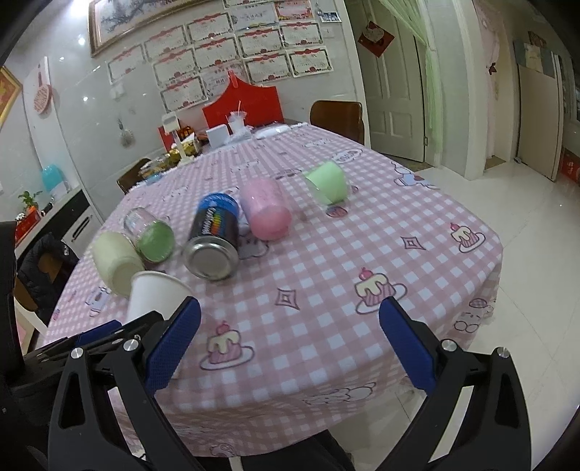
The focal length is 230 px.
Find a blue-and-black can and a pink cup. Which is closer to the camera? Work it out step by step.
Blue-and-black can: at (210, 250), depth ≈ 22.3 cm
Pink cup: at (262, 196), depth ≈ 27.6 cm
Compare the depths: 22.3 < 27.6
Closer to the camera: blue-and-black can
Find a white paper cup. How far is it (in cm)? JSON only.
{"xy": [158, 291], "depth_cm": 17.0}
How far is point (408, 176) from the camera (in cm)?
35.1
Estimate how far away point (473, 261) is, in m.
0.186
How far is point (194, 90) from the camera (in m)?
1.047
